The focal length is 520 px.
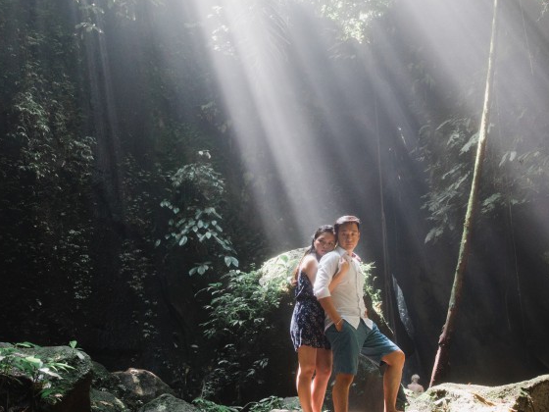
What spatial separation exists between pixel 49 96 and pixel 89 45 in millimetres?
1852

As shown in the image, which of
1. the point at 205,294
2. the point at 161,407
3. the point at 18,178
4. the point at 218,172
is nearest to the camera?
the point at 161,407

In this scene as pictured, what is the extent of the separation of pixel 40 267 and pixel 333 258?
5814mm

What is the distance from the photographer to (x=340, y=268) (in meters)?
3.97

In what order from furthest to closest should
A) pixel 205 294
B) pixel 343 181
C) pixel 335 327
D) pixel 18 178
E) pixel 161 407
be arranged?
pixel 343 181, pixel 205 294, pixel 18 178, pixel 161 407, pixel 335 327

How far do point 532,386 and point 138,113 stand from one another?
9079 millimetres

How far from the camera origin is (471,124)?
10797 millimetres

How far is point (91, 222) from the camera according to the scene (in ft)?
29.8

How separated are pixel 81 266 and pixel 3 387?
5.08m

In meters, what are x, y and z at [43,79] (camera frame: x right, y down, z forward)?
(-4.20, -2.30, 9.23)

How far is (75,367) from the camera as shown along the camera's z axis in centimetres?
412

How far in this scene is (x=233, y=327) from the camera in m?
8.39

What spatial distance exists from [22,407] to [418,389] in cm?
757

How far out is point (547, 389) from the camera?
414cm

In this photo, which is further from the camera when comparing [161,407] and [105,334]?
[105,334]

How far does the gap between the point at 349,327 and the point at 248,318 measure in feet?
14.7

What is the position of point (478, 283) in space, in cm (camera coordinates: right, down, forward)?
(431, 162, 1111)

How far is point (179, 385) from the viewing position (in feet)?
28.1

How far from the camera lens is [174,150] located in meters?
11.1

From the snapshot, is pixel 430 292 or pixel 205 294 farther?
pixel 430 292

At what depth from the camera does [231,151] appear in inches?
472

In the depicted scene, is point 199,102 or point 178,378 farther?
point 199,102

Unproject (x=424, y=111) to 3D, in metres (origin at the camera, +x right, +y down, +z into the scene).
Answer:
(3.65, -2.31, 12.43)
